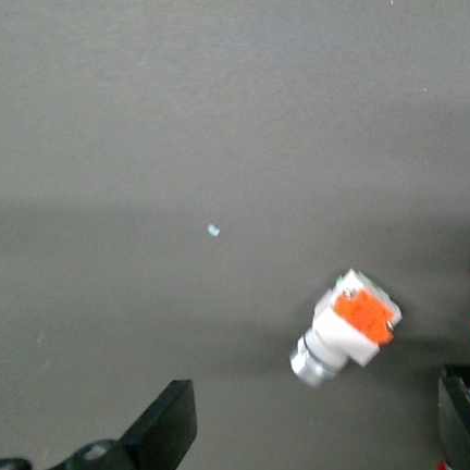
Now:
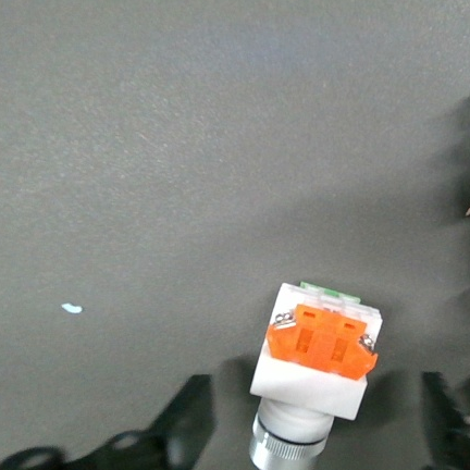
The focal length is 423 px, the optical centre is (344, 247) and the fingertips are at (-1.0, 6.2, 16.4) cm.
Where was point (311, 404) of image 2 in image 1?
[343, 346]
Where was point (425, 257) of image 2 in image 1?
[439, 287]
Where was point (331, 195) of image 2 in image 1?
[399, 227]
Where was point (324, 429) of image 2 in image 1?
[341, 363]
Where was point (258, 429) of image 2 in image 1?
[302, 346]
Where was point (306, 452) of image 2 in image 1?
[326, 373]
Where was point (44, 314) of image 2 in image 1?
[195, 228]
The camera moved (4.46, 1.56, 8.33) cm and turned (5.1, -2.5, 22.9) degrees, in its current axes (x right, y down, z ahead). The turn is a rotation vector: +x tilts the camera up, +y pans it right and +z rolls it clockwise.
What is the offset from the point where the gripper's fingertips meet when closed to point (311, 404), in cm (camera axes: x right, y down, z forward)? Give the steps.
Same point in image 1: (343, 346)
Lens distortion: small
With the camera's turn undone = (343, 346) rotated by (-5.1, 2.5, -22.9) degrees = (408, 375)
Parallax in x = 408 - 311 = 97 px
Pixels from centre = 408 - 344 = 64 px
Depth = (focal length * move right - pixels from centre * move ahead) / parallax = (423 * 4.46 - 64 * 8.33) / 97 = (1886.58 - 533.12) / 97 = 1353.46 / 97 = 14.0 cm
Right of the camera = (x - centre x) * depth / focal length = (311 - 344) * 14.0 / 423 = -1.1 cm
Down from the camera = (y - centre y) * depth / focal length = (404 - 247) * 14.0 / 423 = 5.2 cm
Offset = (right, down, depth) - fingertips = (-1.1, 5.2, 14.0) - (-1.0, 6.2, 16.4) = (-0.1, -1.0, -2.4) cm
Between the fingers? maybe
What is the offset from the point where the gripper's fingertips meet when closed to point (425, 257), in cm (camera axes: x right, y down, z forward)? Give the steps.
Same point in image 1: (439, 287)
Lens distortion: small
With the camera's turn undone = (439, 287) rotated by (-5.1, 2.5, -22.9) degrees = (475, 280)
Parallax in x = 475 - 425 = 50 px
Pixels from centre = 475 - 344 = 131 px
Depth = (focal length * move right - pixels from centre * move ahead) / parallax = (423 * 4.46 - 131 * 8.33) / 50 = (1886.58 - 1091.23) / 50 = 795.35 / 50 = 15.9 cm
Right of the camera = (x - centre x) * depth / focal length = (425 - 344) * 15.9 / 423 = 3.0 cm
Down from the camera = (y - centre y) * depth / focal length = (257 - 247) * 15.9 / 423 = 0.4 cm
Offset = (right, down, depth) - fingertips = (3.0, 0.4, 15.9) - (-1.0, 6.2, 16.4) = (4.0, -5.8, -0.5) cm
Between the fingers? no
